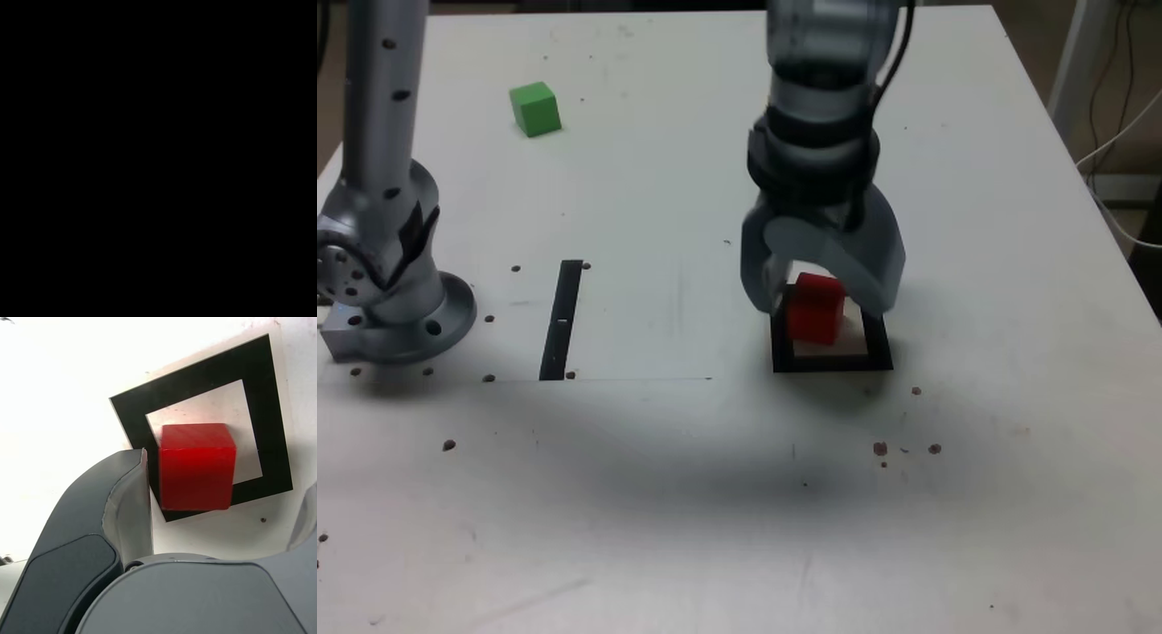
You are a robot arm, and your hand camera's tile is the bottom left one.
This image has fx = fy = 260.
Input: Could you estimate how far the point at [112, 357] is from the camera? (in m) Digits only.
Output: 0.152
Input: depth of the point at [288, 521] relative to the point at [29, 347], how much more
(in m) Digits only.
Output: 0.056
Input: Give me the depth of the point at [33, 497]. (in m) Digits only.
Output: 0.205
